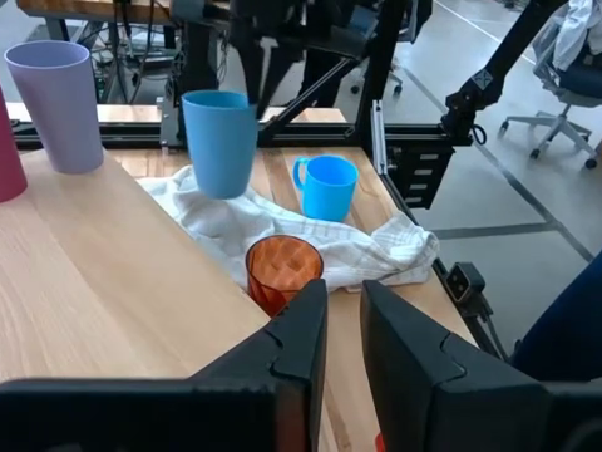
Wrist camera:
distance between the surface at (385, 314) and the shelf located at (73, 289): 358 millimeters
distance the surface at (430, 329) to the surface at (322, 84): 784 millimeters
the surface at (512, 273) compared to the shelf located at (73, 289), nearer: The shelf located at (73, 289)
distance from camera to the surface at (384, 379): 82 millimeters
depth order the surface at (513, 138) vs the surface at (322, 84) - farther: The surface at (513, 138)
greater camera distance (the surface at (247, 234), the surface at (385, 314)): The surface at (247, 234)
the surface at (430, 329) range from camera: 75 millimeters
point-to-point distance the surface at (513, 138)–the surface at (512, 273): 1552 millimeters
